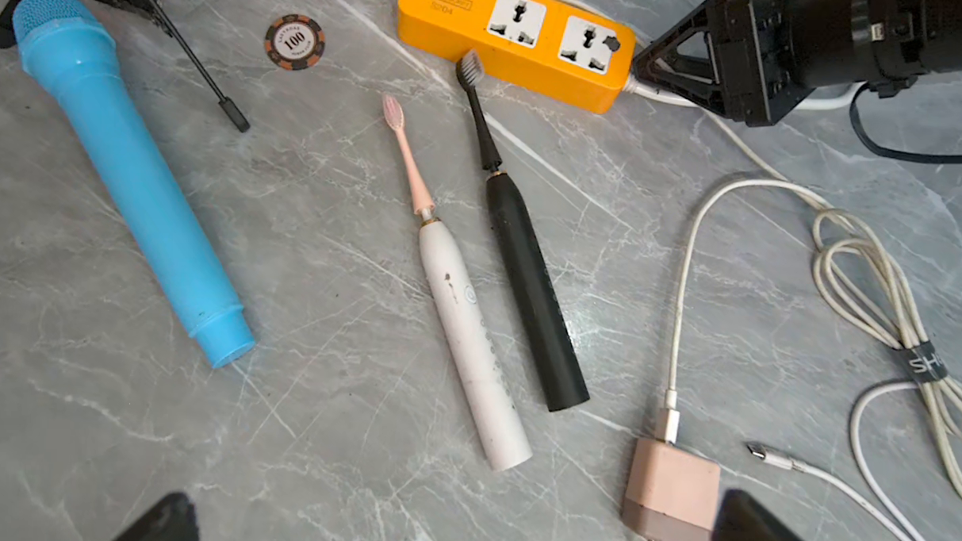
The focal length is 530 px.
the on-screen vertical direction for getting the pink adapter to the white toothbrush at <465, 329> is up
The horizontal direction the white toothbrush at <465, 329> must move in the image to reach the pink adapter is right.
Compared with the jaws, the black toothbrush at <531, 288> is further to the right in the image.
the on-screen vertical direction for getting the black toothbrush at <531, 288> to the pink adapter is down
